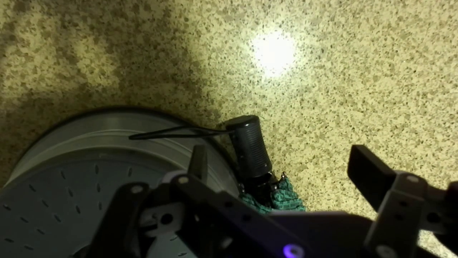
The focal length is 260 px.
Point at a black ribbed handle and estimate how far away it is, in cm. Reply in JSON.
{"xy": [255, 164], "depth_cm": 25.9}
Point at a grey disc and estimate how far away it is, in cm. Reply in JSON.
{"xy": [84, 159], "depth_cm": 19.8}
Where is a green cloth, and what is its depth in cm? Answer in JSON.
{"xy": [287, 201], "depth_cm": 25.7}
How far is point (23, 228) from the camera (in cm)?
20.2
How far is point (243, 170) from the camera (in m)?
0.266
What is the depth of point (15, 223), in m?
0.200
